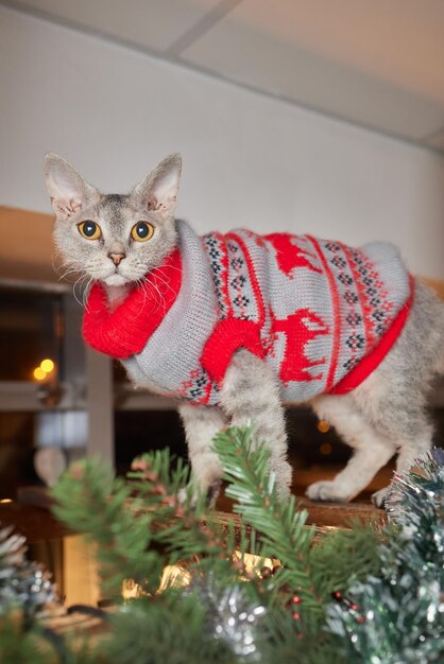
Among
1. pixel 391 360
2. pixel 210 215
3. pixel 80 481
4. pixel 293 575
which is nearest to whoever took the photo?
pixel 80 481

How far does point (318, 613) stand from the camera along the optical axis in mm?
347

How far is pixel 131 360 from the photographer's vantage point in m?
0.77

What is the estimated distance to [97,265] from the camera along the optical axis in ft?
2.36

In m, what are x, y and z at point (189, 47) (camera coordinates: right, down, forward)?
(-0.06, -0.55, 1.27)

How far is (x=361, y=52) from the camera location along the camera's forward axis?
4.25ft

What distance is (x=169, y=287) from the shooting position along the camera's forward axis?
742 mm

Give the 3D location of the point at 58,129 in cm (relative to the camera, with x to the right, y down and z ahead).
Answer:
(-29, -36, 118)

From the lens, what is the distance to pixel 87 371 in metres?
2.00

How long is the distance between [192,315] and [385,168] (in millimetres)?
1115

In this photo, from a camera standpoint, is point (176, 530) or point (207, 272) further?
point (207, 272)

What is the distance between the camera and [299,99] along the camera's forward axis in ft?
4.89

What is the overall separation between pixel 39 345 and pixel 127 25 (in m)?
1.11

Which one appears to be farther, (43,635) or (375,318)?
(375,318)

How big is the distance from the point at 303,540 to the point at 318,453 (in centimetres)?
191

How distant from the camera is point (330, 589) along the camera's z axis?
1.18ft

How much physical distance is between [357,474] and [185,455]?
0.87 ft

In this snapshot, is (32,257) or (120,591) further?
(32,257)

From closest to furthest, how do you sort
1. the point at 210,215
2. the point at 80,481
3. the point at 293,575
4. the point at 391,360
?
the point at 80,481 → the point at 293,575 → the point at 391,360 → the point at 210,215

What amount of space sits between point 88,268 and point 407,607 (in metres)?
0.52

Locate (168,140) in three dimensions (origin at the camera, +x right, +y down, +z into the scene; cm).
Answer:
(-11, -38, 131)

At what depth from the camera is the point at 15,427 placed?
2.02 meters

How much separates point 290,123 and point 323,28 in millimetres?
298
